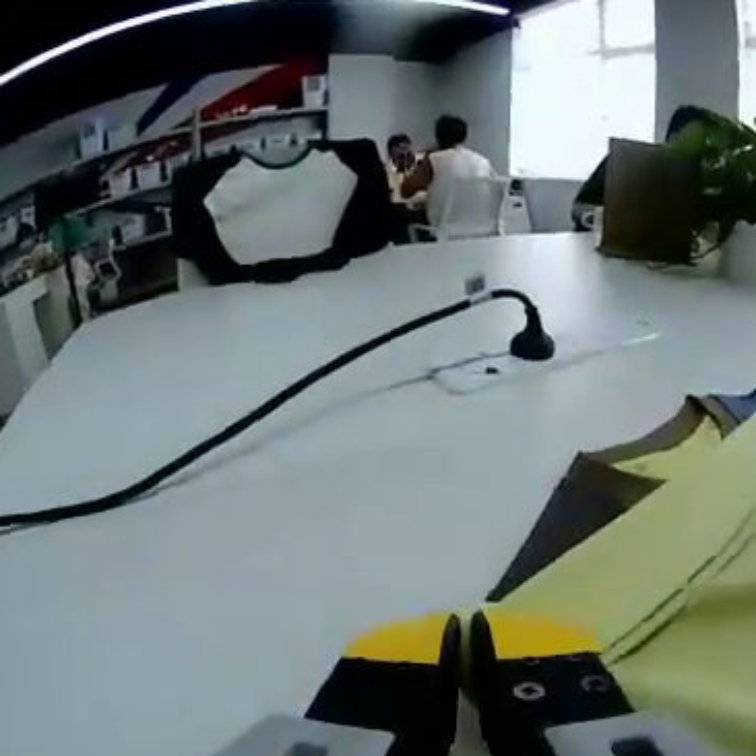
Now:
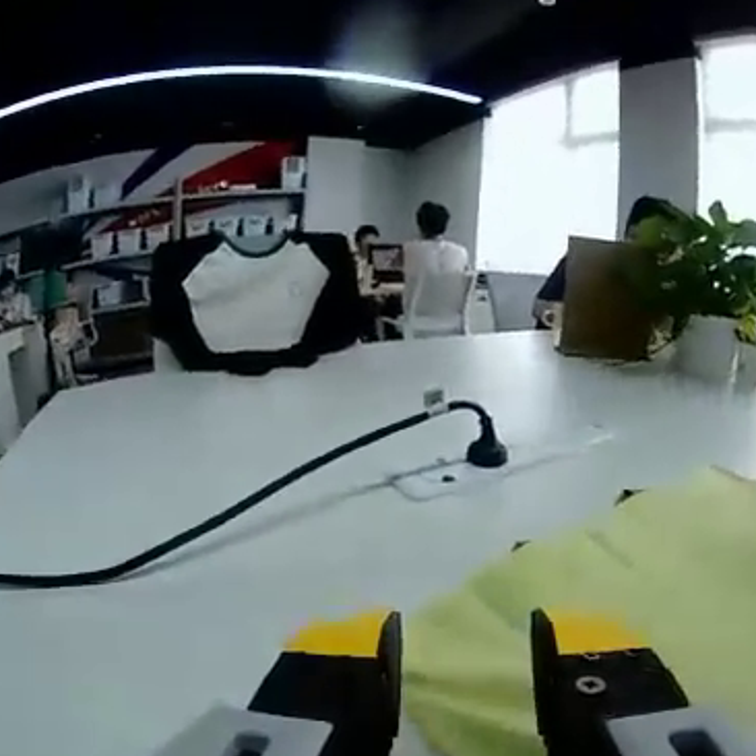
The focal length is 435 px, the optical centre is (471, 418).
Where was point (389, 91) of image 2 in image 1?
[412, 6]
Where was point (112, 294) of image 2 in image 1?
[135, 228]
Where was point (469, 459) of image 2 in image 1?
[513, 351]
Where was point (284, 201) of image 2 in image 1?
[306, 119]
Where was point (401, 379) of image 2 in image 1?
[438, 275]
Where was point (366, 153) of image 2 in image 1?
[392, 67]
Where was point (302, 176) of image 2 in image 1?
[324, 94]
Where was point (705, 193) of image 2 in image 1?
[747, 107]
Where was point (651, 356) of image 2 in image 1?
[695, 261]
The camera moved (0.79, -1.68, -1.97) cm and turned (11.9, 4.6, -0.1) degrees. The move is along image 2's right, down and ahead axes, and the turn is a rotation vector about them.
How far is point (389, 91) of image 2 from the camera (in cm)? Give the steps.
Match in image 1: (412, 6)
Lens distortion: too large to triangulate
Depth: about 337.8 cm
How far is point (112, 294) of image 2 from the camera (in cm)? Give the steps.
Match in image 1: (135, 228)
Lens distortion: too large to triangulate
Depth: about 328.5 cm
